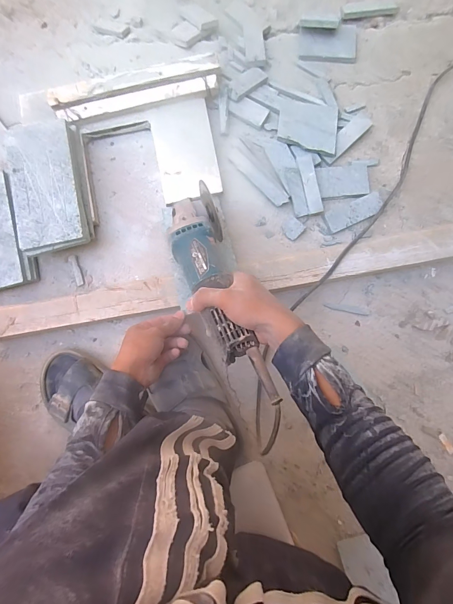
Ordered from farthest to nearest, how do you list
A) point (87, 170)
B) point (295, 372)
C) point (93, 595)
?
point (87, 170) > point (295, 372) > point (93, 595)

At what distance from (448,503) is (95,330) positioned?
511mm

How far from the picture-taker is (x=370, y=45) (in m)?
0.606

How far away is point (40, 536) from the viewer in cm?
15.3

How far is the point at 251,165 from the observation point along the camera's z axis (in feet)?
1.888

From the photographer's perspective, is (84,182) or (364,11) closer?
(84,182)

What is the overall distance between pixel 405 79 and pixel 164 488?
0.744 metres

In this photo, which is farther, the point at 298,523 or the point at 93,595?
the point at 298,523

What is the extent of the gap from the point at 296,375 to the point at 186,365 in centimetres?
20.5

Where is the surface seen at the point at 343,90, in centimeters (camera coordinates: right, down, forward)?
(21.1, -38.3, 59.7)

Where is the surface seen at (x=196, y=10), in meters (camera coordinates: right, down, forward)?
(-0.059, -0.581, 0.657)

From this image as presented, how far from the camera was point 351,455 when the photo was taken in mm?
307

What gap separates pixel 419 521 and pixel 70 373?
1.504 ft

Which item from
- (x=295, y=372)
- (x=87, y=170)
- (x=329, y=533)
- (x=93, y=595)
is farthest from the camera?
(x=87, y=170)

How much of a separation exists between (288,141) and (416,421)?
1.680ft

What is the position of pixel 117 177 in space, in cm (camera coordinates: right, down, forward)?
(-19.5, -22.3, 59.2)

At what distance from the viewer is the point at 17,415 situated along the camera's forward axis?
553 mm

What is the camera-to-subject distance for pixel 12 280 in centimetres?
54.0

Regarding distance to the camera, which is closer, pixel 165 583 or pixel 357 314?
pixel 165 583

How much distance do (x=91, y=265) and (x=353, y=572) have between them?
2.099 feet

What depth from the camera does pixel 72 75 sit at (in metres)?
0.610

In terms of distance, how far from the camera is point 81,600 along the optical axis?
12.6 cm

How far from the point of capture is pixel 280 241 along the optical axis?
0.566 metres
